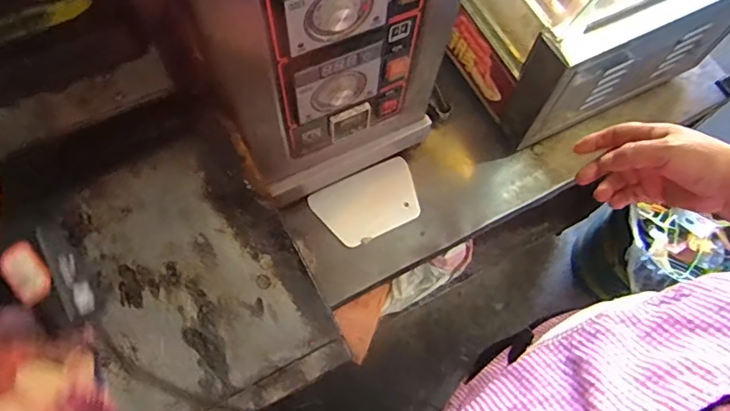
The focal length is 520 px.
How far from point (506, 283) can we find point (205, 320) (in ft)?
3.73

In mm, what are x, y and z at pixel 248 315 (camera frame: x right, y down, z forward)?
(-96, 90, 428)

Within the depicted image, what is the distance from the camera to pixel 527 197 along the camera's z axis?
0.74 m

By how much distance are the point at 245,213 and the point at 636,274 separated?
3.199 ft

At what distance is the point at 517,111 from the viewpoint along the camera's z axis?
70.6cm

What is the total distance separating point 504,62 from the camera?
2.260ft

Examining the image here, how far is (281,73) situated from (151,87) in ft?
0.45

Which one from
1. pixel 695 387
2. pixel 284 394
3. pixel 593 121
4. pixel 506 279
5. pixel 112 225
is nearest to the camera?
pixel 695 387

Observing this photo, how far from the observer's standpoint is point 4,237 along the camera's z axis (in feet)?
1.42

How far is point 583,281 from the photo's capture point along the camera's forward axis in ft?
4.55

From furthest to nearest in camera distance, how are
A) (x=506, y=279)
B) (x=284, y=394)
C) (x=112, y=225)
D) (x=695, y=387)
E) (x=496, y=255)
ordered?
(x=506, y=279) → (x=496, y=255) → (x=112, y=225) → (x=284, y=394) → (x=695, y=387)

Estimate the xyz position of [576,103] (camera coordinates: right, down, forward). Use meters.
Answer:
(0.300, -0.144, 0.741)

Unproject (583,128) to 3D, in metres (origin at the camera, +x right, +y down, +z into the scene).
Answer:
(0.324, -0.114, 0.777)

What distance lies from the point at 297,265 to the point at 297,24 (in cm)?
19.8

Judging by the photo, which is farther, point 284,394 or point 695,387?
point 284,394

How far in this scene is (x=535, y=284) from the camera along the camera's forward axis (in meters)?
1.45

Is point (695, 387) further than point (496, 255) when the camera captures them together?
No

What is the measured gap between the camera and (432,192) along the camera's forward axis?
0.75m

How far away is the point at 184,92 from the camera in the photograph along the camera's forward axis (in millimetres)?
503

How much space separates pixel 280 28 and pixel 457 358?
3.673ft

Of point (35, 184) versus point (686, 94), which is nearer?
point (35, 184)

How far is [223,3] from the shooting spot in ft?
1.24

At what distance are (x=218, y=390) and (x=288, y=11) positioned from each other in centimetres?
29.6
